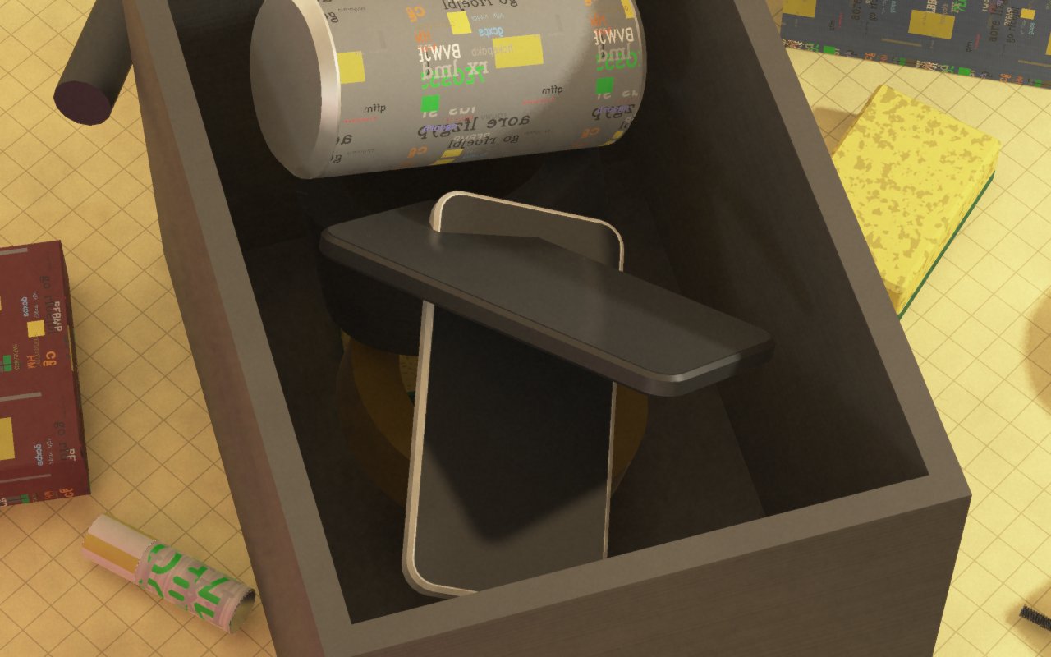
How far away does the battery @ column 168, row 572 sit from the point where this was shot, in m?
1.19 metres
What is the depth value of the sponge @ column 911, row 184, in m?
1.27 metres
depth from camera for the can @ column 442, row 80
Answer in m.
1.07 metres
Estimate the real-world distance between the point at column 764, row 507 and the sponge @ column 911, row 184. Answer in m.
0.15 metres
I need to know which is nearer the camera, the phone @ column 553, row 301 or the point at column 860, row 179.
the phone @ column 553, row 301
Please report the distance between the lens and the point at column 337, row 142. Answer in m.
1.06 metres
